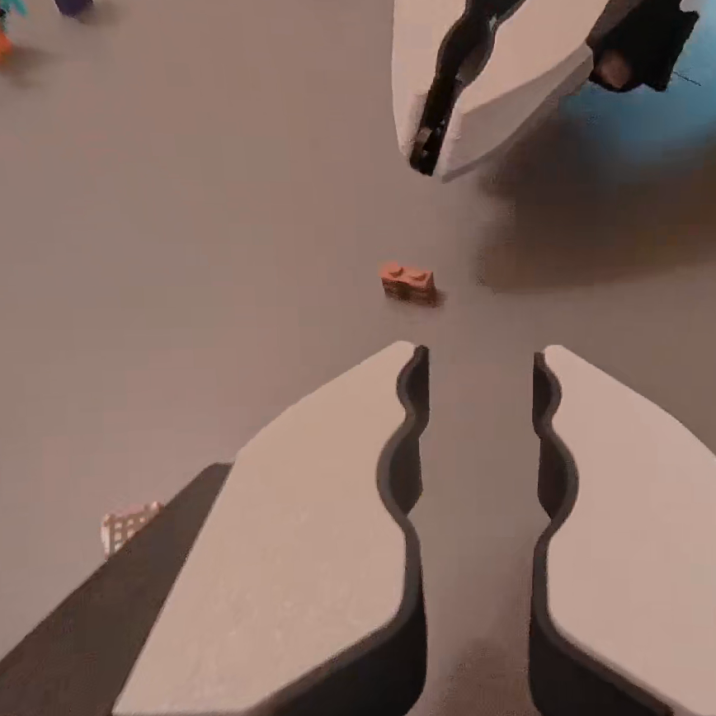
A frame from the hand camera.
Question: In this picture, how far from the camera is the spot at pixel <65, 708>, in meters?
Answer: 0.066 m

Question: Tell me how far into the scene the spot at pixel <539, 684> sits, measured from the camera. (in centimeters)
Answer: 7.1 cm

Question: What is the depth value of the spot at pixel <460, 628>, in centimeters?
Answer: 16.6 cm

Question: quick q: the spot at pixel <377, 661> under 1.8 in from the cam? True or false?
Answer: false

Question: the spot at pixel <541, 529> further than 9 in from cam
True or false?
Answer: false

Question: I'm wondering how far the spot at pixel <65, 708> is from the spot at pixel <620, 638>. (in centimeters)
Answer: 5.4 cm

